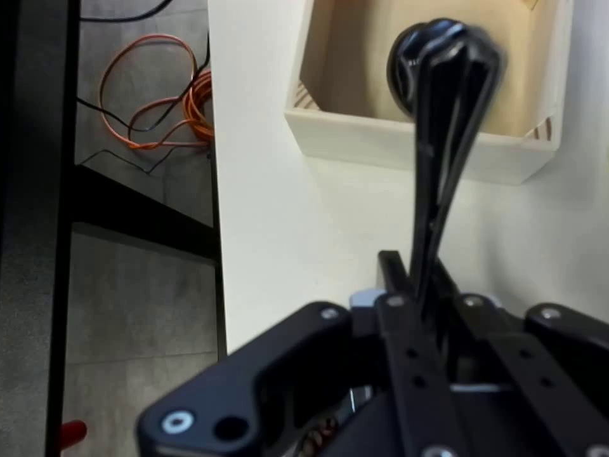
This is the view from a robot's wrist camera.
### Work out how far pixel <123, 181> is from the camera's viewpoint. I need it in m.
1.245 meters or so.

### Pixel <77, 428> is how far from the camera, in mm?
It's roughly 450 millimeters from the lens.

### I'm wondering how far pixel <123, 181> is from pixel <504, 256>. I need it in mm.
Around 1152 millimeters.

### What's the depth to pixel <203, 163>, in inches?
Looks like 48.3 inches.

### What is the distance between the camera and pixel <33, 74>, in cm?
It's about 33.6 centimeters away.

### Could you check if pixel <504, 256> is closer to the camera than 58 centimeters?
Yes.

